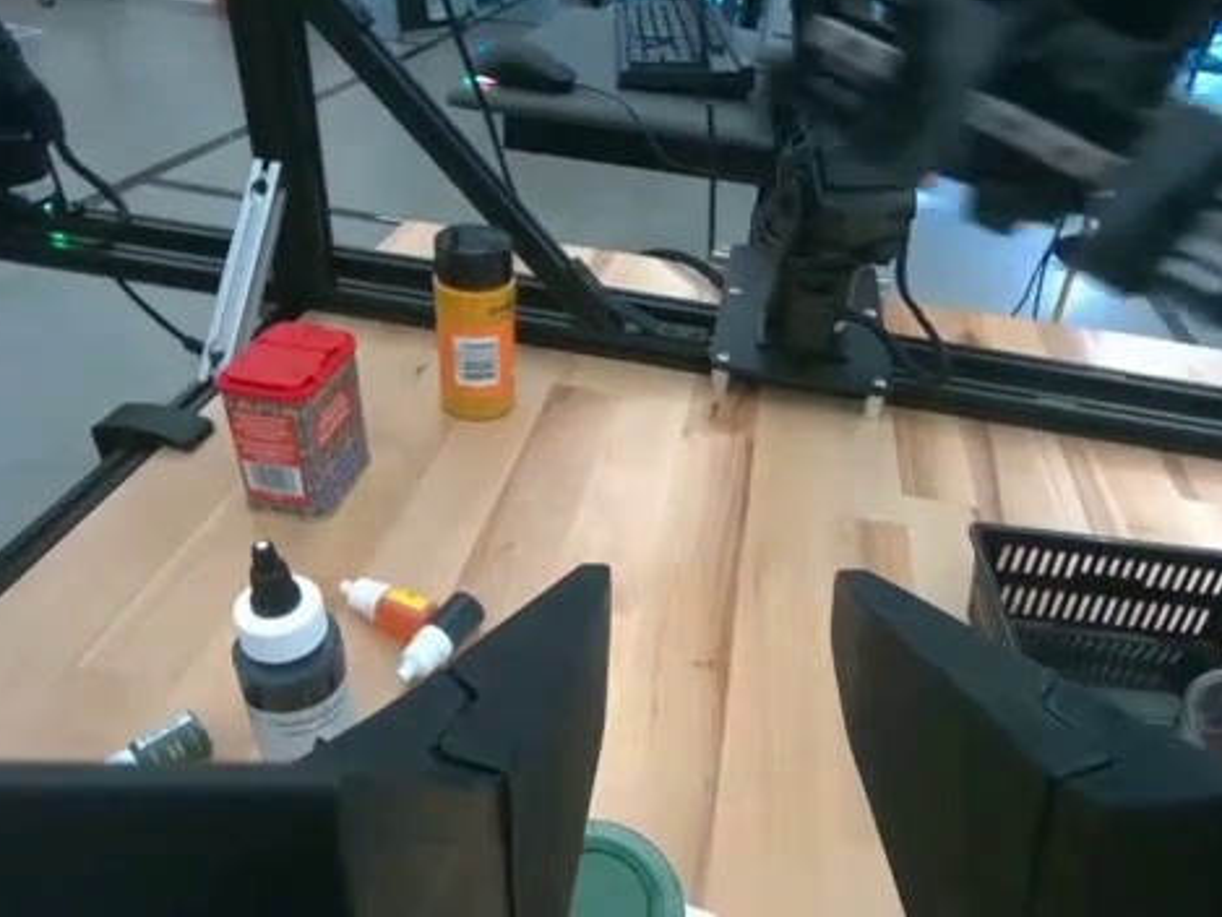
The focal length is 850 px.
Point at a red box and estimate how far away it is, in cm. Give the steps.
Position in the image: (287, 384)
Edge pixels: (280, 324), (308, 515)
Size in the image = √((308 - 280)² + (515 - 324)²) = 193 px
Physical size ≈ 9.9 cm
Depth = focal length · physical size / size in the image = 850 · 9.9 / 193 = 43.6 cm
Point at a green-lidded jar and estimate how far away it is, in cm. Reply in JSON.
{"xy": [624, 881], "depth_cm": 20.1}
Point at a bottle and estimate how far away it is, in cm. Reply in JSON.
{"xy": [287, 647], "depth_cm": 27.1}
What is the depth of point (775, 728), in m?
0.37
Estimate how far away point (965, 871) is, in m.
0.07
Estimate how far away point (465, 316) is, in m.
0.49
